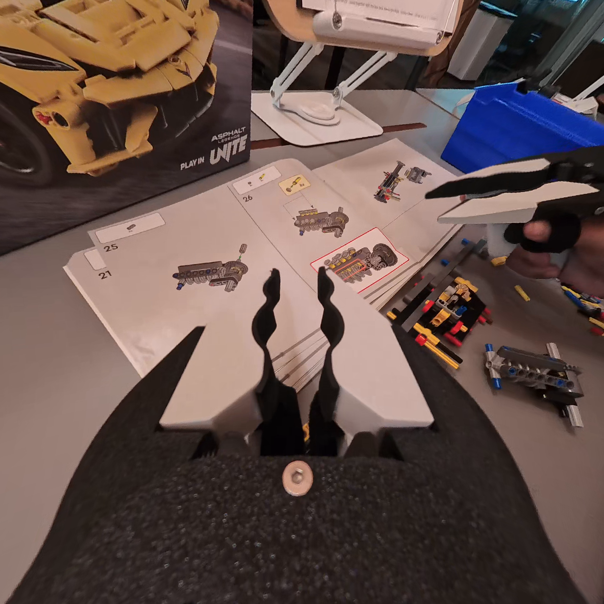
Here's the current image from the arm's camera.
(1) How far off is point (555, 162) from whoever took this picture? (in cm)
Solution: 22.2
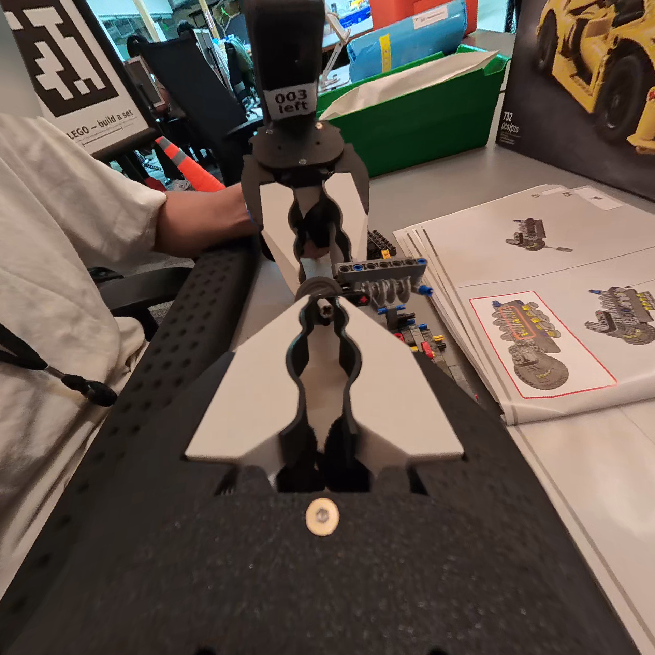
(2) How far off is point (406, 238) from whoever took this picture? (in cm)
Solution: 33.8
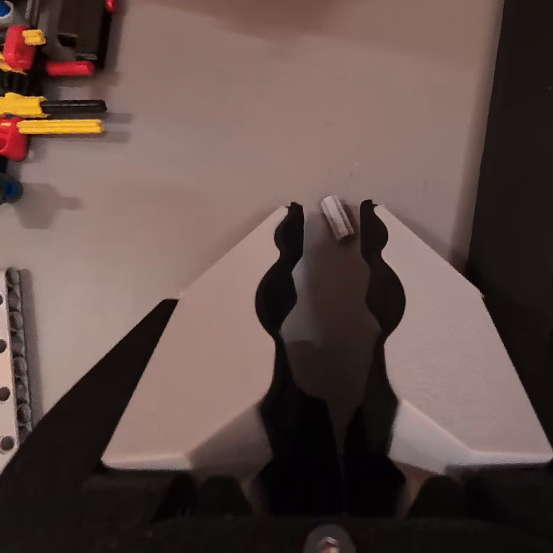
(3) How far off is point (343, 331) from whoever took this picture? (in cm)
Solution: 15.1
